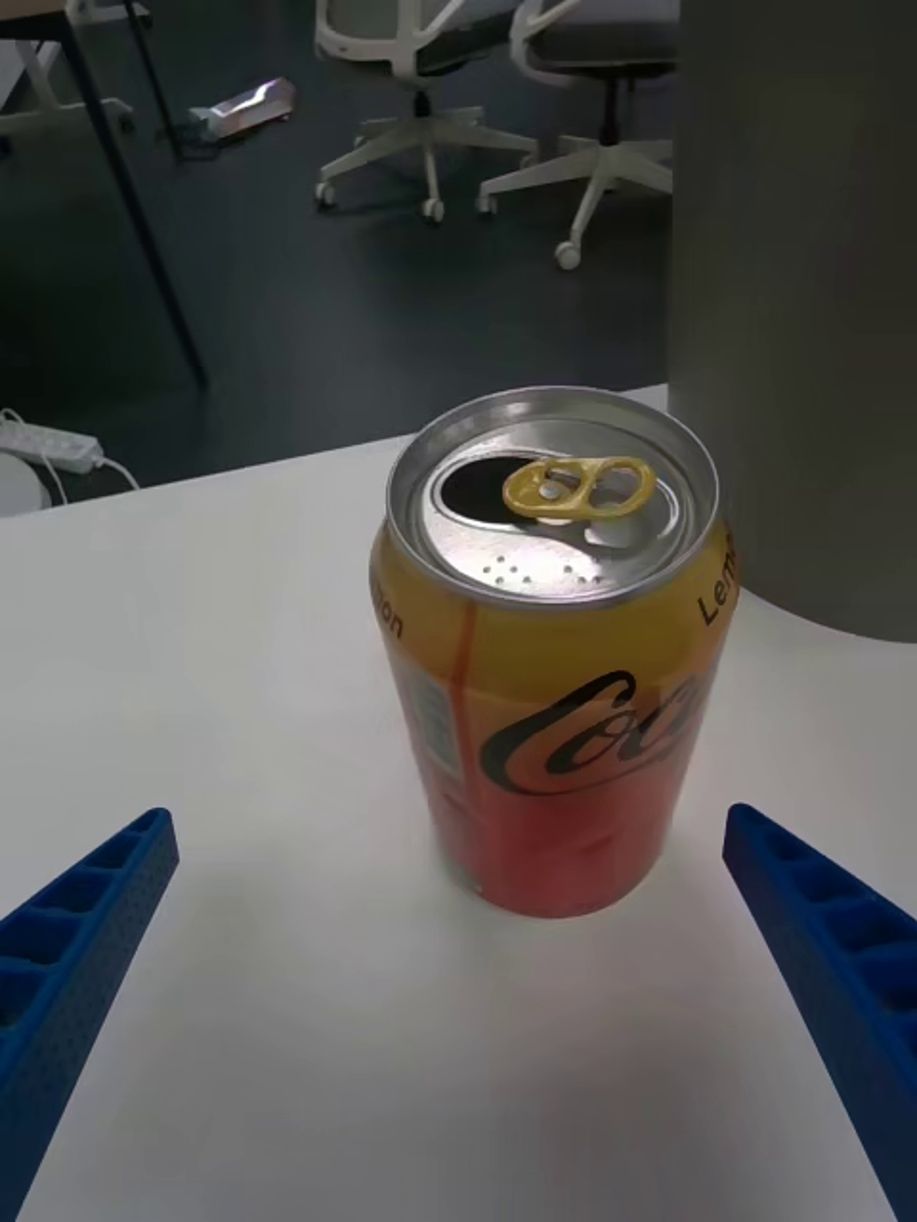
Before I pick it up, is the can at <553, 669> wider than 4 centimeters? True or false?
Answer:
True
